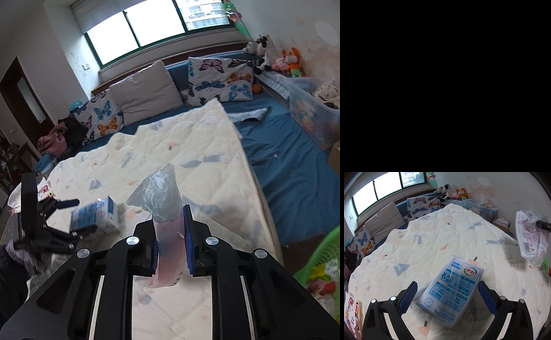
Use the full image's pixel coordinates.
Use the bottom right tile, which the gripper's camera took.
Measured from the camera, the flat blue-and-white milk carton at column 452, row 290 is 11cm away.
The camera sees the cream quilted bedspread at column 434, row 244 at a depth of 23cm.
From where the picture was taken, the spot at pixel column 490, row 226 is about 28cm away.
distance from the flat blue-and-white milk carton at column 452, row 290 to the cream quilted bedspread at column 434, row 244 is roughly 16cm
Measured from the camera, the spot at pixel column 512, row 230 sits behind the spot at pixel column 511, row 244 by 52cm.
